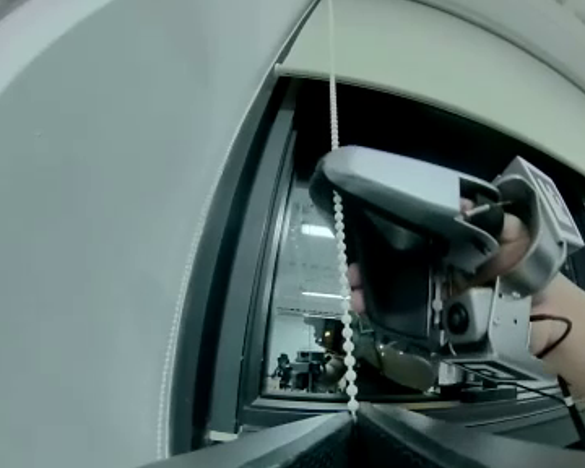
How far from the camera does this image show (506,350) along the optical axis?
0.287 ft

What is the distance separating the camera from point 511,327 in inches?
3.61

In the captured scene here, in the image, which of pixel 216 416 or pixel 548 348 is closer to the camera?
pixel 548 348

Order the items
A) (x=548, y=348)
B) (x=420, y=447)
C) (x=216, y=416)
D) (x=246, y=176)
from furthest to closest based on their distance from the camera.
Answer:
(x=246, y=176), (x=216, y=416), (x=548, y=348), (x=420, y=447)

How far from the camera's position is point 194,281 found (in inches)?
10.95

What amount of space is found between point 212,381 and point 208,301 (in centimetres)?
9.3

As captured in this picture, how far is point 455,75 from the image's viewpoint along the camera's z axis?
46.6 cm

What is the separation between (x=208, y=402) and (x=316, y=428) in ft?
0.76

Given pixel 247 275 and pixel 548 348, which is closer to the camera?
pixel 548 348

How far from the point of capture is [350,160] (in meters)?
0.13

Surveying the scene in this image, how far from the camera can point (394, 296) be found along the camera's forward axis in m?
0.15

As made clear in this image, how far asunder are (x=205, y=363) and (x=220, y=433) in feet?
0.28

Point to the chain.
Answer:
(342, 270)

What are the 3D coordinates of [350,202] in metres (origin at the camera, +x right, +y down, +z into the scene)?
(0.032, -0.018, 0.137)

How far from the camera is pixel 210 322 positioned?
0.897 ft

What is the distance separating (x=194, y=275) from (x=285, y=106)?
0.36 metres

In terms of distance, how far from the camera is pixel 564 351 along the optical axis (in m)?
0.09

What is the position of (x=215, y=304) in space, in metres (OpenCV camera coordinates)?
(-0.094, 0.081, 0.286)
